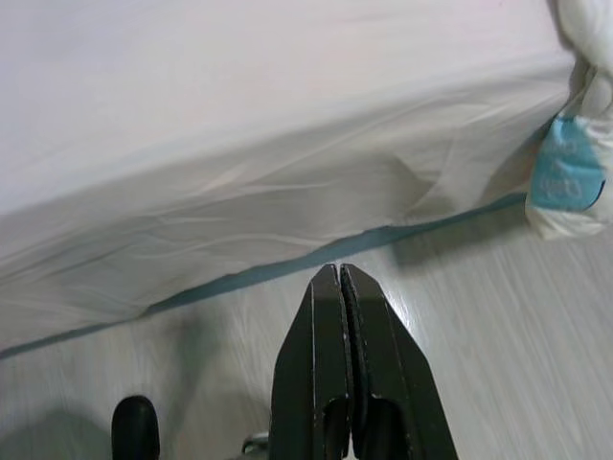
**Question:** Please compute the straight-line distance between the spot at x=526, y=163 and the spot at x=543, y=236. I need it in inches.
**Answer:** Roughly 3.2 inches.

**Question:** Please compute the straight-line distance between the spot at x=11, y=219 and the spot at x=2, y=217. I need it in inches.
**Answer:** Roughly 0.2 inches.

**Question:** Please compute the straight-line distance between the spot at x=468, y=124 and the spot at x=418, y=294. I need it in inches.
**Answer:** Roughly 16.5 inches.

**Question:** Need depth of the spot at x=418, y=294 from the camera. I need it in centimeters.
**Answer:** Roughly 67.4 centimeters.

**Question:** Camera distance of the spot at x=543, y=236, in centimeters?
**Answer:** Roughly 38.7 centimeters.

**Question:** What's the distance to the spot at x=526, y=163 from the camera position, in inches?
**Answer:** Roughly 16.1 inches.

